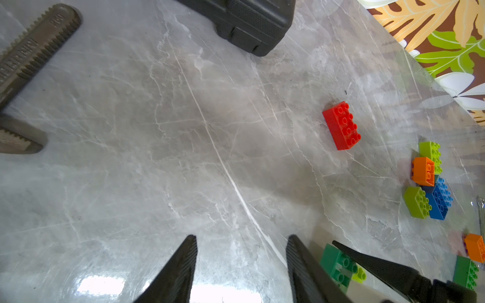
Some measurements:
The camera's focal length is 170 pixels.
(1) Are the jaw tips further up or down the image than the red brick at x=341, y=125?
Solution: In the image, the jaw tips appear further down.
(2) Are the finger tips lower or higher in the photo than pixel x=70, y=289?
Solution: In the photo, the finger tips appear higher than pixel x=70, y=289.
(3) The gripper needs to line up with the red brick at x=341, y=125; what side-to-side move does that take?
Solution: Lining my fingers up with the red brick at x=341, y=125 takes a sideways move of 15.1 cm right.
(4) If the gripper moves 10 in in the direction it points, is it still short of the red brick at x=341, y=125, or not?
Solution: Nope
